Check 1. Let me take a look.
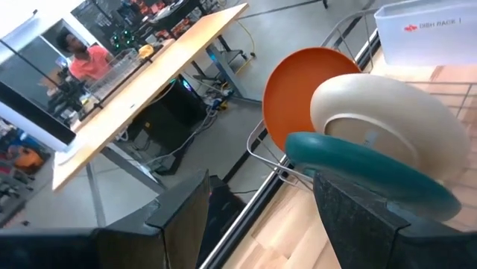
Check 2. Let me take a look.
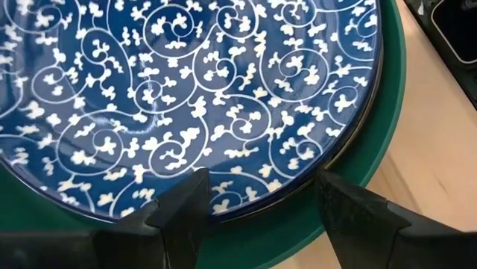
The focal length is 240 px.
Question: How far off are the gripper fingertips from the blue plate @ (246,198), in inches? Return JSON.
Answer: {"estimate_in": 0.6}

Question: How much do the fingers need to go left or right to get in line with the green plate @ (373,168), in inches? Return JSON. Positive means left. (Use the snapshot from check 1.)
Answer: {"left_in": -4.3}

